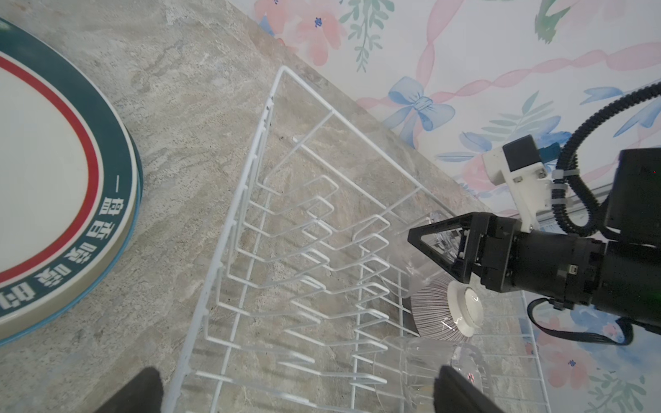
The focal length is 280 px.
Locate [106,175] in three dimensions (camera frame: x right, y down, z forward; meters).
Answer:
(-0.167, -0.022, 0.191)

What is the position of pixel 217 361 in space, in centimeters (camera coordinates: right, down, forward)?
(-10.1, 12.8, 23.2)

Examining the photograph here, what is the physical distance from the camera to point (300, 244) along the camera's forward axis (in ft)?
1.123

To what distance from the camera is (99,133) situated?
199mm

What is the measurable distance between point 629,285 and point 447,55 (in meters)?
0.382

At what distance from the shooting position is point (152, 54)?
0.293m

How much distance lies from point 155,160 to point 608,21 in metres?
0.625

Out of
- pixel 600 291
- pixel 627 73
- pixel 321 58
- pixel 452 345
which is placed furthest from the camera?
pixel 627 73

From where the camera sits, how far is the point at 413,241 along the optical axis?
34.5cm

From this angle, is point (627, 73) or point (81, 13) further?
point (627, 73)

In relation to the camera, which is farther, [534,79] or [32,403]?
[534,79]

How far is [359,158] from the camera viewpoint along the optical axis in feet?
1.617

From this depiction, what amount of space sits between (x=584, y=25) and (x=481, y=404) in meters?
0.579

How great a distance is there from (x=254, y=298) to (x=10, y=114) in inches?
8.97

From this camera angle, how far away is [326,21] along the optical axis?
442 millimetres

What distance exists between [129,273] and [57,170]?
0.085 metres

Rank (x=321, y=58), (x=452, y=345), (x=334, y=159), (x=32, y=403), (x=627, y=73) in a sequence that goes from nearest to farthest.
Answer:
(x=32, y=403)
(x=452, y=345)
(x=334, y=159)
(x=321, y=58)
(x=627, y=73)

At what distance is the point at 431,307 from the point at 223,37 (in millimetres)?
439

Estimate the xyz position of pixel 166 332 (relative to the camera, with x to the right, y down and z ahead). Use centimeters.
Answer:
(-13.5, 9.7, 21.2)

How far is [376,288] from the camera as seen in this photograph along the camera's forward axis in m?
0.407

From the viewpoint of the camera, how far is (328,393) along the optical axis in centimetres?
29.6

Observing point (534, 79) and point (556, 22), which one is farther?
point (534, 79)

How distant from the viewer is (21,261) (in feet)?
0.472
